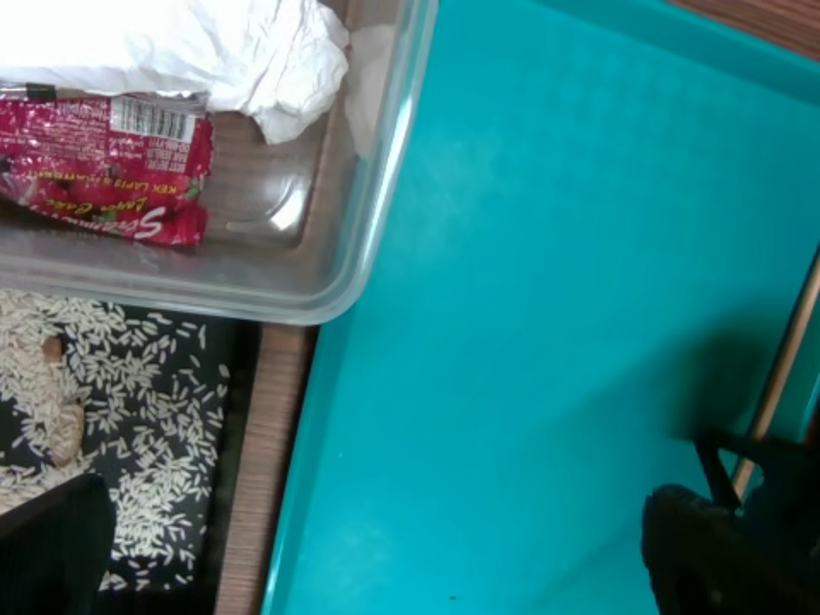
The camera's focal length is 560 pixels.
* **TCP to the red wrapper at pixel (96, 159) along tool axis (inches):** 6.2
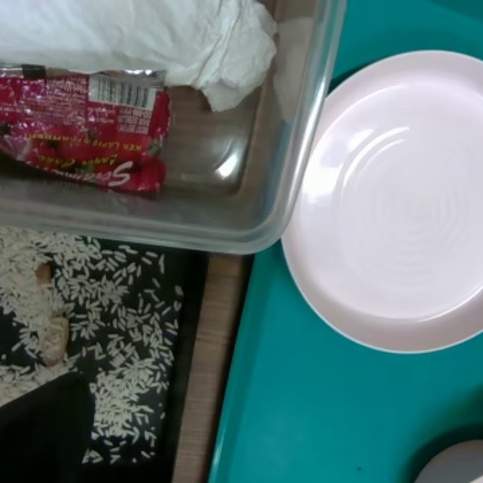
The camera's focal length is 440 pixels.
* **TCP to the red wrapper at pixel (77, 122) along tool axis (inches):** 6.2
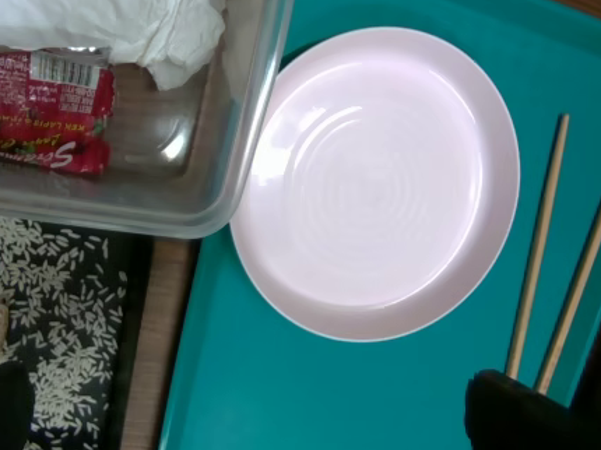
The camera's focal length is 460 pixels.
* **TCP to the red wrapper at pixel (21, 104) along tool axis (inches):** 6.3
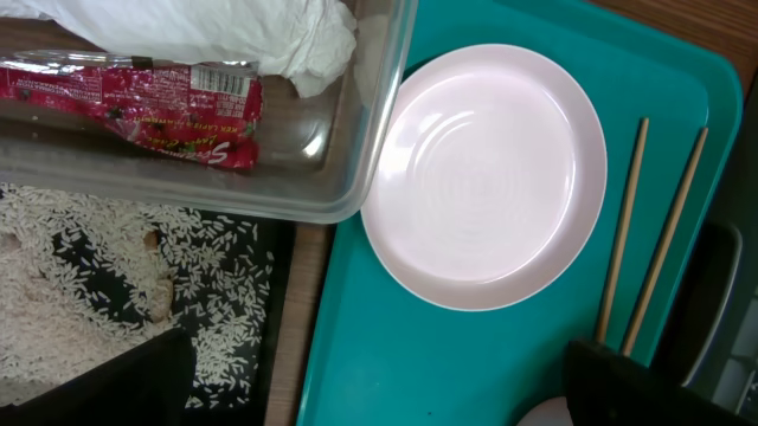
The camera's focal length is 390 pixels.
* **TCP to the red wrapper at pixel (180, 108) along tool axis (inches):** 6.2
